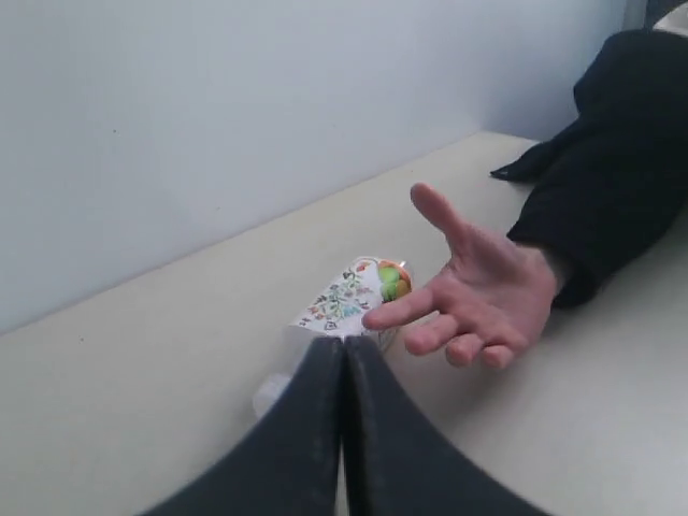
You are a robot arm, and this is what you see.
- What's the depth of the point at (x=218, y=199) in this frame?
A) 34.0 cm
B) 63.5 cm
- B) 63.5 cm
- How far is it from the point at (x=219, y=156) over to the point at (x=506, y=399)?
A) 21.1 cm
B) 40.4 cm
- B) 40.4 cm
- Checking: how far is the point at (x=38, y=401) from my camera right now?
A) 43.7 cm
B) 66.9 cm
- A) 43.7 cm
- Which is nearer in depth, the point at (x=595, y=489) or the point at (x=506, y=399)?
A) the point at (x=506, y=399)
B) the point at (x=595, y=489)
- B) the point at (x=595, y=489)
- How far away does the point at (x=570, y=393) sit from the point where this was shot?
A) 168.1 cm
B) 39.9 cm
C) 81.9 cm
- B) 39.9 cm
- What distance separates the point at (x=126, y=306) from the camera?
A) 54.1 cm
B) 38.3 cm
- A) 54.1 cm
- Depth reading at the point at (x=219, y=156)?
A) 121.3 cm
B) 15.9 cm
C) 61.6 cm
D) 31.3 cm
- C) 61.6 cm
